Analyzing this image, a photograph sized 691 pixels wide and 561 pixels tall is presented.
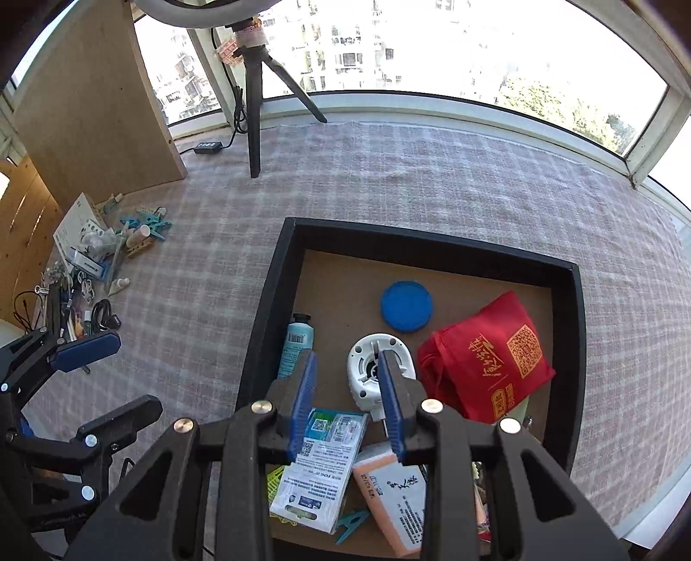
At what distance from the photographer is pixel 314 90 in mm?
406

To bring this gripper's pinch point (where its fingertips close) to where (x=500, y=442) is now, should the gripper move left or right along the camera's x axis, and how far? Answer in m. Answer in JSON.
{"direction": "right", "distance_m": 0.045}

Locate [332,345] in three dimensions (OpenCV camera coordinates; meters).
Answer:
(-0.013, 0.054, 0.249)

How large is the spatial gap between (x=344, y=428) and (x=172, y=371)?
0.685 feet

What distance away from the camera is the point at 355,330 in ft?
0.827

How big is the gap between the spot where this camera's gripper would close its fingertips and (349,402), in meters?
0.121

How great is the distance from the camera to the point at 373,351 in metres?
0.205

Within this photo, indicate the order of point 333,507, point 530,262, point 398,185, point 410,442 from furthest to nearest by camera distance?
point 398,185, point 530,262, point 333,507, point 410,442

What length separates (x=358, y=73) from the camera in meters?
0.395

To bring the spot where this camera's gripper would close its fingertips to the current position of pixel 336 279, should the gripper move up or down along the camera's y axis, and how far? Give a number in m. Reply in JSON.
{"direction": "up", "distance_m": 0.046}

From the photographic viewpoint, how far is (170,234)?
1.073ft

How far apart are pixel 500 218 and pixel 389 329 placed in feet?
0.659

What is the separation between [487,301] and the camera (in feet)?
0.815

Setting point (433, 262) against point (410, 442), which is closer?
point (410, 442)

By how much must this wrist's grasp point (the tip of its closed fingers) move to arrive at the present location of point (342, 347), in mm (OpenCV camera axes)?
(-5, 19, 118)

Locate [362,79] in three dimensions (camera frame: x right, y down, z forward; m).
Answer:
(0.032, -0.410, 0.405)

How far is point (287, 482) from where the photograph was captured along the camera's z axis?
6.92 inches

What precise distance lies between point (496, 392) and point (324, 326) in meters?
0.171

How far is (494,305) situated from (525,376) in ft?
0.245

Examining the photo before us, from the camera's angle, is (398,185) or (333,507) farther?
(398,185)

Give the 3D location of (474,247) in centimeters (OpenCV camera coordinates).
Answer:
(12.3, -3.9, 23.1)

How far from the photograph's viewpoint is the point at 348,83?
409 millimetres

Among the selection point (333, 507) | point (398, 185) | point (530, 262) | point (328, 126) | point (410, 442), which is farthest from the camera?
point (328, 126)

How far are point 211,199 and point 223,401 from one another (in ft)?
0.908

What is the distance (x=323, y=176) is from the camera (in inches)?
12.96

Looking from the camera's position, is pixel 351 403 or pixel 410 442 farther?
pixel 351 403

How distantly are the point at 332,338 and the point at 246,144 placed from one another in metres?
0.351
